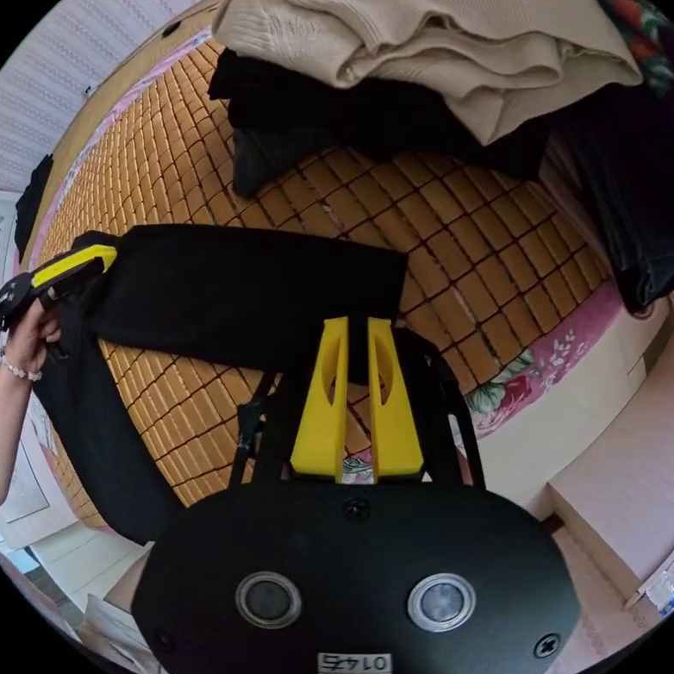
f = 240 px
Input: Tell me if the surface at [213, 162] is beyond 4 inches from the camera. Reply YES or NO.
Output: YES
Input: Tell me if the surface at [174, 455] is beyond 16 inches from the camera. Reply YES or NO.
Output: NO
Input: Tell me if the surface at [246, 254] is beyond 7 inches from the camera. Reply YES or NO.
Output: YES
